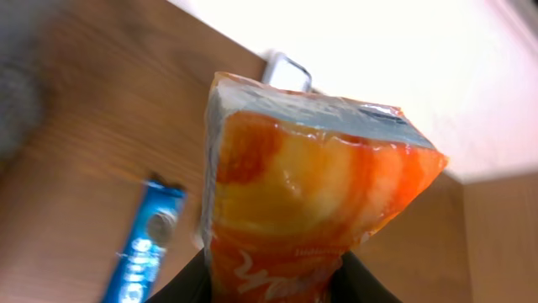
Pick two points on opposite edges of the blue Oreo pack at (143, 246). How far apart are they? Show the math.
Physical span ≈ 5.7 cm
Opposite edges: (127, 240), (164, 254)
Span in the image = √((164 − 127)² + (254 − 240)²) = 40 px
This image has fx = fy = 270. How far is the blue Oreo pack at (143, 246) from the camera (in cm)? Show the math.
Distance from the camera = focal length × physical span ÷ span in the image = 270 × 5.7 ÷ 40 = 38.5 cm
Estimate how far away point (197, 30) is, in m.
0.542
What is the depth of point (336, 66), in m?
0.579
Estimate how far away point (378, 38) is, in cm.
49.8
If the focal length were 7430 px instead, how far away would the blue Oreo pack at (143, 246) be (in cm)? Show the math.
Distance from the camera = focal length × physical span ÷ span in the image = 7430 × 5.7 ÷ 40 = 1058.8 cm
